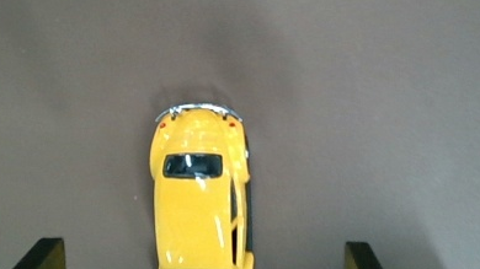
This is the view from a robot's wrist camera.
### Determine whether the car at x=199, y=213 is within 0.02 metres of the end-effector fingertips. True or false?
False.

